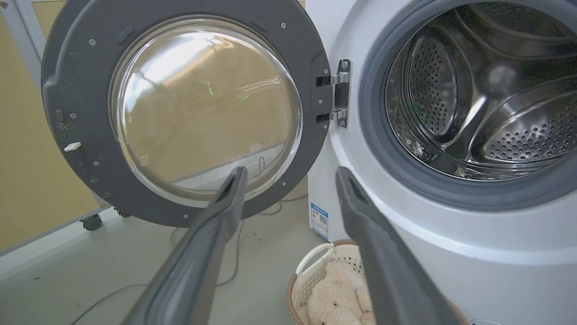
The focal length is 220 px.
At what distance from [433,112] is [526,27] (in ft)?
0.935

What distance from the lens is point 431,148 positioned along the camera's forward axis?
0.701 metres

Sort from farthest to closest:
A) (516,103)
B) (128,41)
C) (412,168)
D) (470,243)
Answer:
(516,103), (412,168), (470,243), (128,41)

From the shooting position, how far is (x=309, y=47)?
0.383 metres

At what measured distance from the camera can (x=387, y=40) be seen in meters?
0.368

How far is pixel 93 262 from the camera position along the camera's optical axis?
694 mm

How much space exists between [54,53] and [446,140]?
0.914m

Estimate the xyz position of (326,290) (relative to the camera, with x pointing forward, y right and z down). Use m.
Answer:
(0.442, 0.076, 0.260)

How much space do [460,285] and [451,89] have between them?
0.524 metres

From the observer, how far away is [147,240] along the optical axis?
771 mm

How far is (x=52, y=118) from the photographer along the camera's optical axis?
0.960 ft

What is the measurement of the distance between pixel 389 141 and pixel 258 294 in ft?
1.691

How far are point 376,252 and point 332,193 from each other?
0.528m

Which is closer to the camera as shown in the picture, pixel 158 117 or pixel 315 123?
pixel 158 117

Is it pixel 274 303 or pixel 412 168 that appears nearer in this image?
pixel 412 168

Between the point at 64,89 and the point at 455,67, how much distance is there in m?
0.857

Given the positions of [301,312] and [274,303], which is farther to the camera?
[274,303]

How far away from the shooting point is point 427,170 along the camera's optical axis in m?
0.437

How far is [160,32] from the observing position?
0.969ft

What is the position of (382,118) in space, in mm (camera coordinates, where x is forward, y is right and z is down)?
(472, 202, -94)

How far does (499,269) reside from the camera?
1.104 ft

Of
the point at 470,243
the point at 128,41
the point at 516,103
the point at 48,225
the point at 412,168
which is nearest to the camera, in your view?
the point at 128,41

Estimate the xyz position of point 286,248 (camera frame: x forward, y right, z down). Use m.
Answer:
(0.723, -0.006, 0.282)
